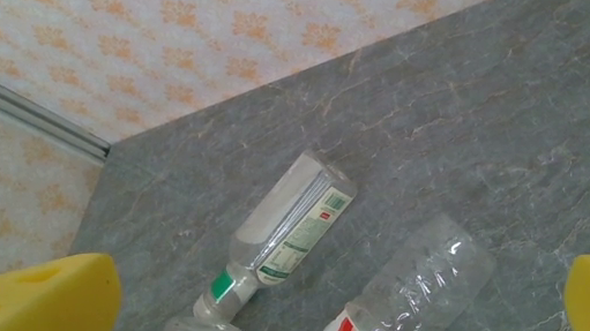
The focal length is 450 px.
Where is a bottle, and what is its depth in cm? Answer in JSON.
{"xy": [314, 193], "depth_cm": 43.1}
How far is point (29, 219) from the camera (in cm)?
77.5
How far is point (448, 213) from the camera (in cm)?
40.9
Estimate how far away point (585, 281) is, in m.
0.09
